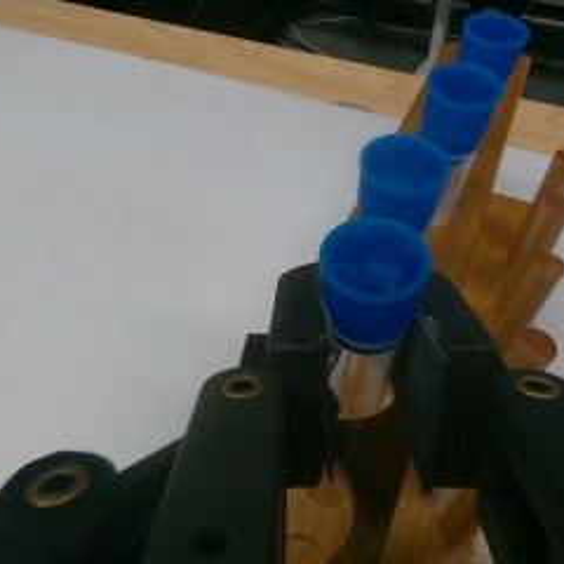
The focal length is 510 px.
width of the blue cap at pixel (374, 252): 0.015 meters.
